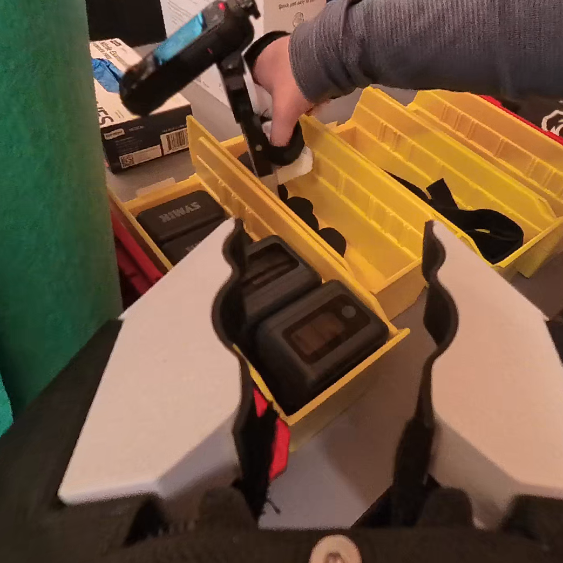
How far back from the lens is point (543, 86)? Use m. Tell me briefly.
Point (543, 86) lies at roughly 0.303 meters from the camera.
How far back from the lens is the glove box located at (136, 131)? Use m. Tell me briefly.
The glove box located at (136, 131) lies at roughly 0.527 meters from the camera.
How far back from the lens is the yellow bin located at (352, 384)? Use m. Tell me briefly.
The yellow bin located at (352, 384) lies at roughly 0.298 meters from the camera.
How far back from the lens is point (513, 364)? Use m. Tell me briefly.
Point (513, 364) lies at roughly 0.077 meters from the camera.
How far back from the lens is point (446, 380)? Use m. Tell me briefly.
Point (446, 380) lies at roughly 0.075 meters from the camera.
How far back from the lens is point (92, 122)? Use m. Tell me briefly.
Point (92, 122) lies at roughly 0.137 meters from the camera.
